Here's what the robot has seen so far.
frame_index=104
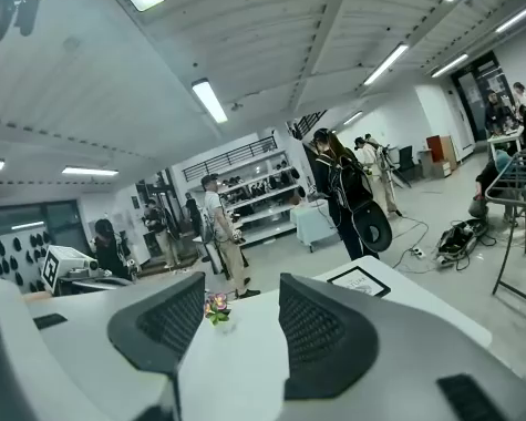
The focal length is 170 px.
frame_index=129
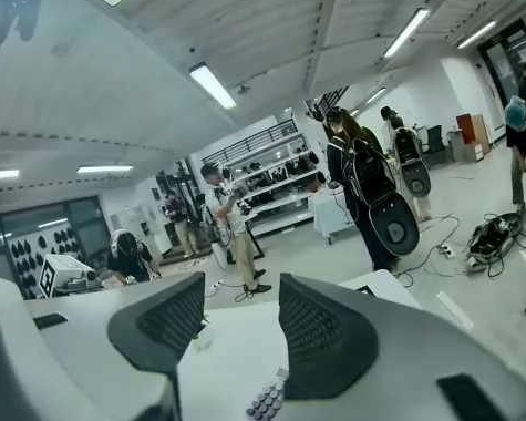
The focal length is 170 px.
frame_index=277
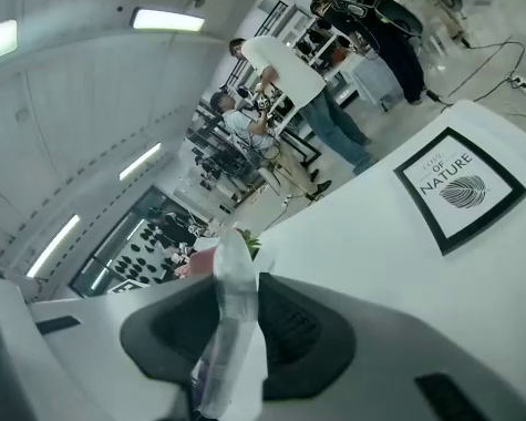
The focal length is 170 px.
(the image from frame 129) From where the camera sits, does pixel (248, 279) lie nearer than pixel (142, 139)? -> Yes
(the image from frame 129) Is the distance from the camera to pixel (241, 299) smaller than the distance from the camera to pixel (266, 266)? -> Yes
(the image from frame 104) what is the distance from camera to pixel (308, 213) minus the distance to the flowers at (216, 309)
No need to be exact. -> ~2.0 m
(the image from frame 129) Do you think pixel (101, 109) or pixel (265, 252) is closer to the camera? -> Pixel (101, 109)
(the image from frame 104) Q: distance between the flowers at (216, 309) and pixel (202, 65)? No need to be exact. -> ~2.5 m
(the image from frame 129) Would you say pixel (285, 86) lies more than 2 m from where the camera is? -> Yes
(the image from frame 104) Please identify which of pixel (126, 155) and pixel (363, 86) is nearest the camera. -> Pixel (126, 155)
